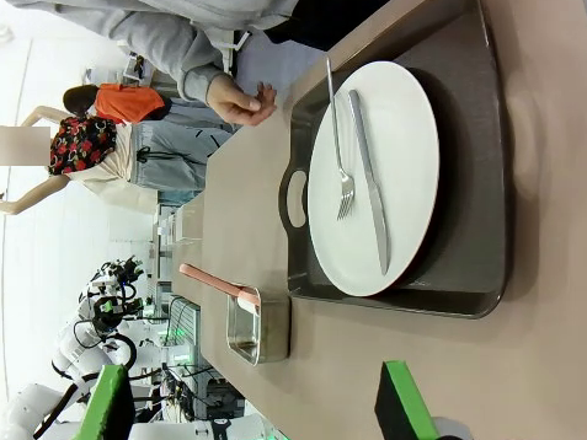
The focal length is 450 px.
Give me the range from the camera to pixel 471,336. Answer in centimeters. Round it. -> 35 centimeters.
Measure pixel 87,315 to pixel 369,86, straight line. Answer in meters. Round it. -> 1.04 meters.
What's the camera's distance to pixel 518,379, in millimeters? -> 296 millimeters.
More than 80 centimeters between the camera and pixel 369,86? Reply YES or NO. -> NO.
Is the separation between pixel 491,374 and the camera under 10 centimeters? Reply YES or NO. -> NO.
